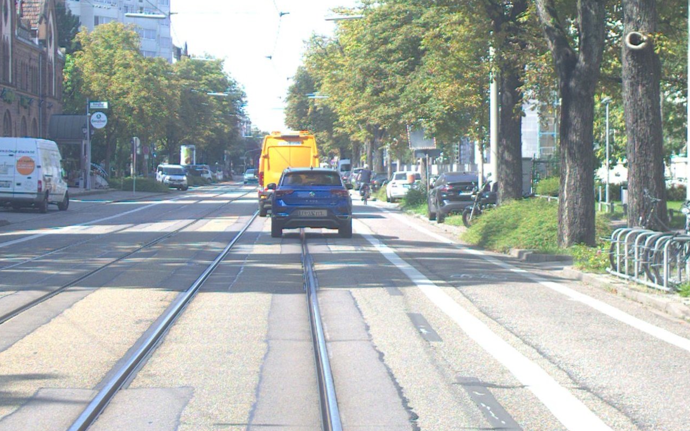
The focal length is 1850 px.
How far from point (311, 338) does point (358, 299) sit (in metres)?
4.52

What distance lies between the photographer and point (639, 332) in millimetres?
17536

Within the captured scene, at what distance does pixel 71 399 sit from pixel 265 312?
284 inches

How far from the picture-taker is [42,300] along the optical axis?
20.1 metres

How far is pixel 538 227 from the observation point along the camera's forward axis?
36.0 meters

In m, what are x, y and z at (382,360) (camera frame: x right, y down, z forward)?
(0.29, 1.13, 14.48)

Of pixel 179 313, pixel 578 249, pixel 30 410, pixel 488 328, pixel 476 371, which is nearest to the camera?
pixel 30 410

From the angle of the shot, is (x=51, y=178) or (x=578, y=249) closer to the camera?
(x=578, y=249)

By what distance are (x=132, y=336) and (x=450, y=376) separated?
3937 millimetres

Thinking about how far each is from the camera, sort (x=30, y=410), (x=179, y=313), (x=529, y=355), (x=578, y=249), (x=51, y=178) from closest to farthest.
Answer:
(x=30, y=410) → (x=529, y=355) → (x=179, y=313) → (x=578, y=249) → (x=51, y=178)

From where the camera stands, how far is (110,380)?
12894mm

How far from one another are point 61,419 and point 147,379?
6.83 ft

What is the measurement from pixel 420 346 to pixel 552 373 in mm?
2030

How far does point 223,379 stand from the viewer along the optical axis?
1303cm

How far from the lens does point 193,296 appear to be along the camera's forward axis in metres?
21.5

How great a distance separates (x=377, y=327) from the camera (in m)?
17.6

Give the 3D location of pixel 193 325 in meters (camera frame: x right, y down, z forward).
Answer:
(-1.42, 1.03, 17.35)

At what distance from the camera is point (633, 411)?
461 inches

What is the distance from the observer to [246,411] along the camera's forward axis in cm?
1127

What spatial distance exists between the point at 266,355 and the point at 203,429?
162 inches

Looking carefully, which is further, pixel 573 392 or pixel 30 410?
pixel 573 392

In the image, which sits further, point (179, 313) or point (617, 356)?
point (179, 313)

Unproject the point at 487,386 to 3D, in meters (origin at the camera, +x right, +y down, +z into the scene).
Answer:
(0.99, 1.18, 12.89)
